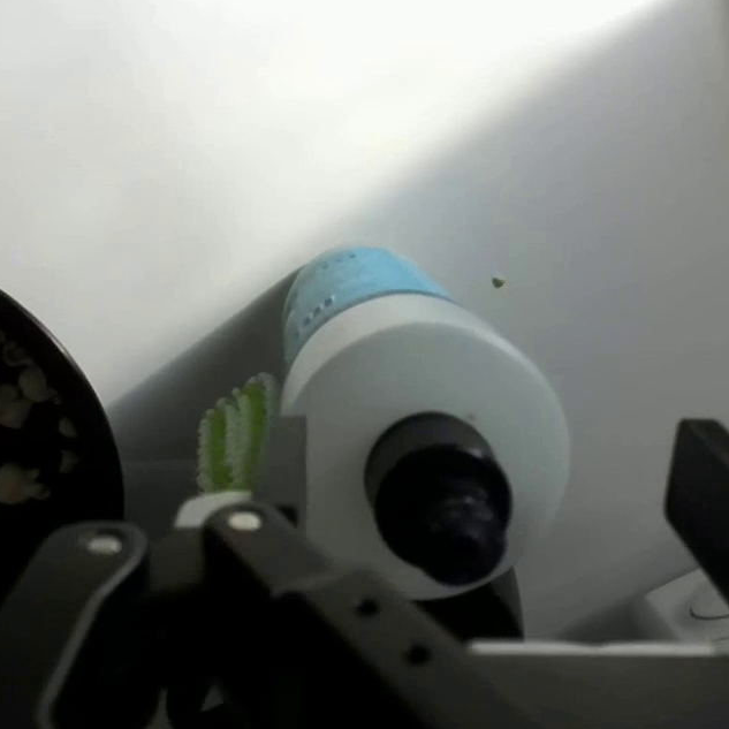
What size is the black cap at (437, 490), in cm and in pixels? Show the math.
Actual size: about 3.4 cm
Endpoints: (414, 416), (468, 584)
Apparent size = sqrt((468 - 414)^2 + (584 - 416)^2) = 176 px
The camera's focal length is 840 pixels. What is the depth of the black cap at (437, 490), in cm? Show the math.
Distance from the camera = focal length * actual size / apparent size = 840 * 3.4 / 176 = 16.2 cm
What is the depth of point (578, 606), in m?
0.38
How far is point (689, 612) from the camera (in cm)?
33.8
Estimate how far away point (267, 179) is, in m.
0.33
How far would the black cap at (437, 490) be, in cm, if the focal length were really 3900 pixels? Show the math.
Distance from the camera = focal length * actual size / apparent size = 3900 * 3.4 / 176 = 75.3 cm
